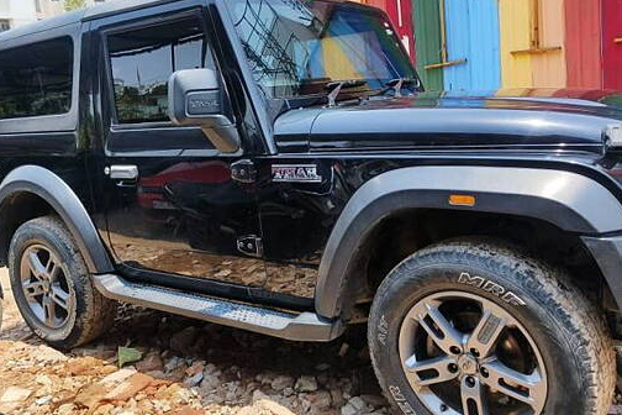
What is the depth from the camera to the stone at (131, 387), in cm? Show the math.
Edge pixels: (108, 402), (148, 375)
Real size across the line of sight ≈ 26.8 cm
Size in pixels = √((148 − 108)² + (402 − 375)²) = 48 px
Focal length ≈ 610 px
Depth = focal length × real size / size in pixels = 610 × 26.8 / 48 = 340.6 cm
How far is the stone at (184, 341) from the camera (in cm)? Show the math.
Edge pixels: (170, 339), (197, 339)
Real size across the line of sight ≈ 17.5 cm
Size in pixels = 197 − 170 = 27 px
Depth = focal length × real size / size in pixels = 610 × 17.5 / 27 = 395.4 cm
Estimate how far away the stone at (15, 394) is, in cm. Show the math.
Edge pixels: (2, 395), (30, 394)
Real size across the line of sight ≈ 16.2 cm
Size in pixels = √((30 − 2)² + (395 − 394)²) = 28 px
Depth = focal length × real size / size in pixels = 610 × 16.2 / 28 = 352.9 cm
